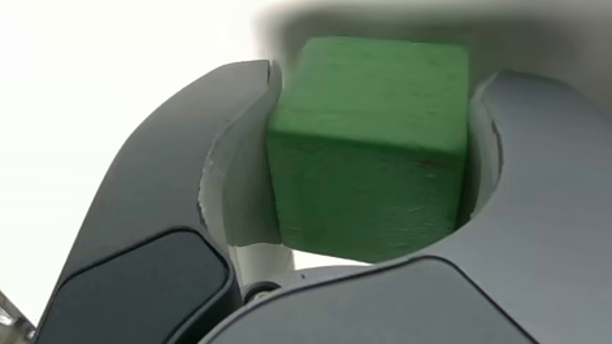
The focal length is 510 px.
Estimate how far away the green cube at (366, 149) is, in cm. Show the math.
True span ≈ 3.8 cm
Edge pixels: (267, 143), (465, 156)
Apparent span = sqrt((465 - 267)^2 + (156 - 143)^2) = 198 px
Depth = focal length * true span / apparent span = 510 * 3.8 / 198 = 9.8 cm
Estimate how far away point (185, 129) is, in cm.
9.3
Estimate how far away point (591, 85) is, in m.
0.130
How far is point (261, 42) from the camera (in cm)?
15.8
